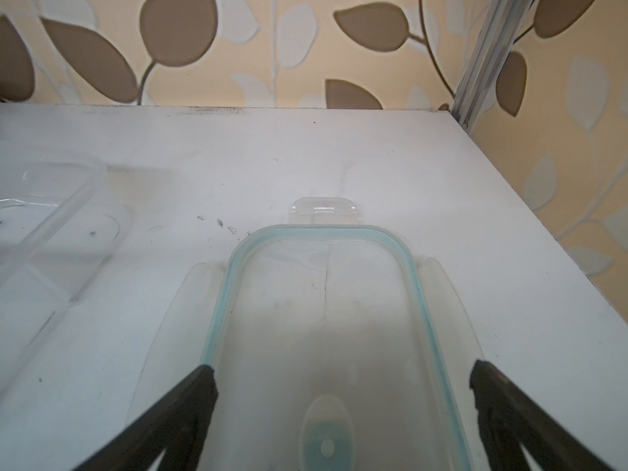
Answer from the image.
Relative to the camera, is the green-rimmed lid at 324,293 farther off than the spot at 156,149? no
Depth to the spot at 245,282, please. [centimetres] The camera is 21.7 cm from the spot at 245,282.
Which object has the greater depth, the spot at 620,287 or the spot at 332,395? Probably the spot at 620,287.
